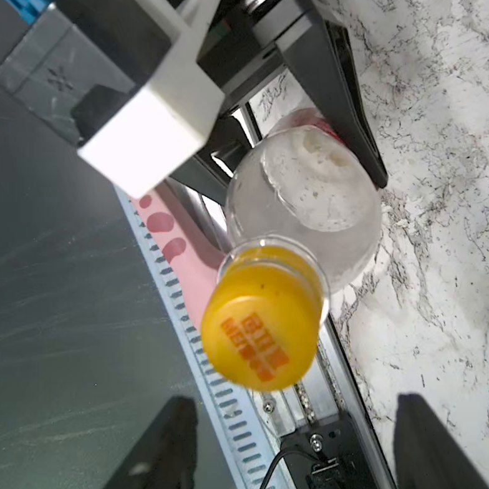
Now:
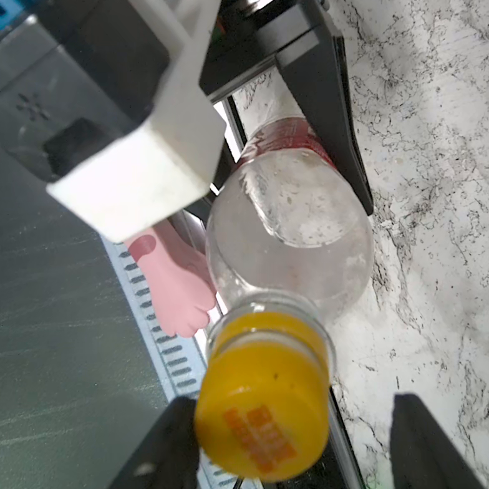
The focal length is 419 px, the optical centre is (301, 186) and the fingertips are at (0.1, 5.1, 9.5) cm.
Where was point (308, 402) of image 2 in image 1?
[294, 310]
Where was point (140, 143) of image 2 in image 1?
[143, 100]
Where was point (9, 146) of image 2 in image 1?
[45, 115]
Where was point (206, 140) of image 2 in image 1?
[204, 101]
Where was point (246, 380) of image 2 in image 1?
[238, 291]
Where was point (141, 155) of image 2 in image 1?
[146, 112]
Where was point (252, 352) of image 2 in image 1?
[247, 271]
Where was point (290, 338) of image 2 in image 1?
[286, 266]
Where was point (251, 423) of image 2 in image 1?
[245, 331]
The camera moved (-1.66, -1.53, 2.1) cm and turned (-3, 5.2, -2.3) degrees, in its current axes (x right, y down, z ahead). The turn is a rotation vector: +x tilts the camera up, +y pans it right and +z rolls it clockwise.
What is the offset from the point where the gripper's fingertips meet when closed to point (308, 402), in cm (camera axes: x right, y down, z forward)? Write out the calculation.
Match in image 1: (294, 310)
Lens distortion: small
Corrected for the turn = (294, 310) rotated by (3, -5.2, 2.3) degrees = (252, 286)
Parallax in y = 286 - 402 = -116 px
Pixels from centre = 286 - 186 = 100 px
Depth = (focal length * move down - pixels from centre * move ahead) / parallax = (419 * (-1.53) - 100 * 2.1) / (-116) = (-641.07 - 210) / (-116) = -851.07 / (-116) = 7.3 cm
Right of the camera ~ 0.1 cm
Down from the camera ~ 3.5 cm
Offset = (right, down, depth) - fingertips = (0.1, 3.5, 7.3) - (0.1, 5.1, 9.5) = (0.0, -1.6, -2.2) cm
Between the fingers? no
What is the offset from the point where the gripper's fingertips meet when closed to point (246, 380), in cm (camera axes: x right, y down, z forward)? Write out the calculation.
Match in image 1: (238, 291)
Lens distortion: small
Corrected for the turn = (238, 291) rotated by (3, -5.2, 2.3) degrees = (196, 266)
Parallax in y = 266 - 380 = -114 px
Pixels from centre = 266 - 186 = 80 px
Depth = (focal length * move down - pixels from centre * move ahead) / parallax = (419 * (-1.53) - 80 * 2.1) / (-114) = (-641.07 - 168) / (-114) = -809.07 / (-114) = 7.1 cm
Right of the camera ~ -0.9 cm
Down from the camera ~ 3.1 cm
Offset = (right, down, depth) - fingertips = (-0.9, 3.1, 7.1) - (0.1, 5.1, 9.5) = (-1.0, -2.0, -2.4) cm
Between the fingers? no
